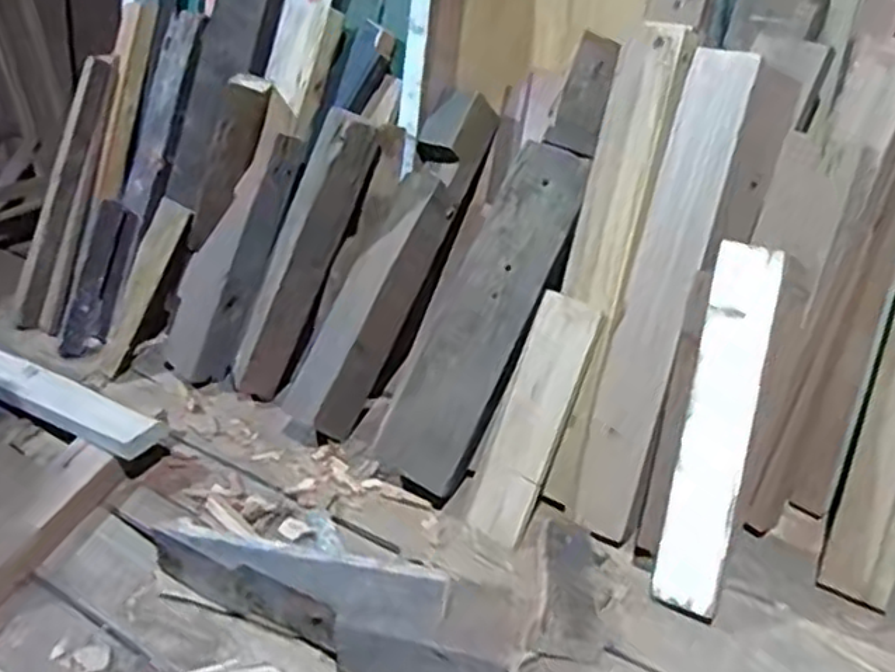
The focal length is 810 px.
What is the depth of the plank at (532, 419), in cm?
123.5
